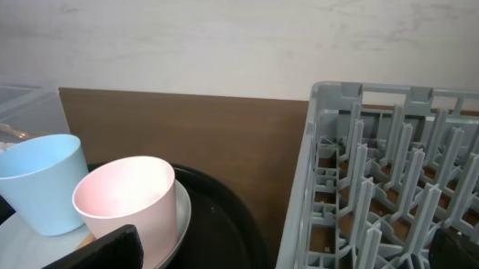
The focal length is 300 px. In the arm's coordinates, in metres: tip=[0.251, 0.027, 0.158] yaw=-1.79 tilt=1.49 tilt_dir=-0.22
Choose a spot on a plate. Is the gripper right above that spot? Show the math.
Plate: at (24, 251)
Going straight down, the gripper lands: below the picture
Error right in the picture: about -0.251 m
Error up in the picture: about 0.129 m
Picture right, in the arm's axes = (cos(yaw), sin(yaw)) = (cos(-1.79), sin(-1.79)) = (-0.217, -0.976)
Picture up, in the arm's axes = (-sin(yaw), cos(yaw)) = (0.976, -0.217)
Move = error right * picture right + error up * picture up = -0.251 * (-0.217, -0.976) + 0.129 * (0.976, -0.217) = (0.180, 0.217) m
New position = tip + move = (0.251, 0.027) + (0.180, 0.217) = (0.431, 0.244) m
Length of the move = sqrt(0.180^2 + 0.217^2) = 0.282 m
Lined up (within 0.02 m)? 0.282 >= 0.02, so no
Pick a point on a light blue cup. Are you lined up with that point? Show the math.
Light blue cup: at (32, 178)
Going straight down, the gripper lands: below the picture
Error right in the picture: about -0.214 m
Error up in the picture: about 0.135 m
Picture right, in the arm's axes = (cos(yaw), sin(yaw)) = (cos(-1.79), sin(-1.79)) = (-0.217, -0.976)
Picture up, in the arm's axes = (-sin(yaw), cos(yaw)) = (0.976, -0.217)
Move = error right * picture right + error up * picture up = -0.214 * (-0.217, -0.976) + 0.135 * (0.976, -0.217) = (0.178, 0.180) m
New position = tip + move = (0.251, 0.027) + (0.178, 0.180) = (0.429, 0.207) m
Length of the move = sqrt(0.178^2 + 0.180^2) = 0.253 m
Lined up (within 0.02 m)? 0.253 >= 0.02, so no
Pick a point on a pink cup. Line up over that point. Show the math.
Pink cup: at (124, 194)
Going straight down, the gripper lands: below the picture
Error right in the picture: about -0.148 m
Error up in the picture: about 0.147 m
Picture right, in the arm's axes = (cos(yaw), sin(yaw)) = (cos(-1.79), sin(-1.79)) = (-0.217, -0.976)
Picture up, in the arm's axes = (-sin(yaw), cos(yaw)) = (0.976, -0.217)
Move = error right * picture right + error up * picture up = -0.148 * (-0.217, -0.976) + 0.147 * (0.976, -0.217) = (0.176, 0.113) m
New position = tip + move = (0.251, 0.027) + (0.176, 0.113) = (0.427, 0.140) m
Length of the move = sqrt(0.176^2 + 0.113^2) = 0.209 m
Lined up before moving (within 0.02 m)? 0.209 >= 0.02, so no
